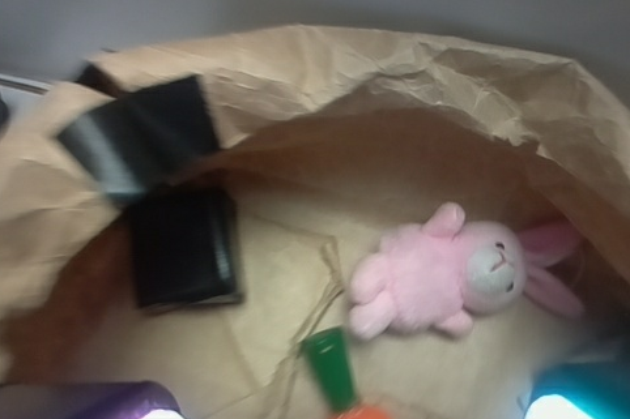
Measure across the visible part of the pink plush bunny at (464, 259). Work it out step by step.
Real size ≈ 5.0 cm
Opposite edges: (463, 210), (467, 333)
Apparent size = √((467 - 463)² + (333 - 210)²) = 123 px
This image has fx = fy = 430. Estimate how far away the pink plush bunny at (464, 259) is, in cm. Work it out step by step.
Distance = focal length × real size / apparent size = 430 × 5.0 / 123 = 17.5 cm
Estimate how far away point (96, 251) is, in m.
0.186
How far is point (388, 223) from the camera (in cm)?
19.5
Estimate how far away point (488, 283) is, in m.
0.159
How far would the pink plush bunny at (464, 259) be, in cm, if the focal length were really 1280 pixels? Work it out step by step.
Distance = focal length × real size / apparent size = 1280 × 5.0 / 123 = 52.0 cm
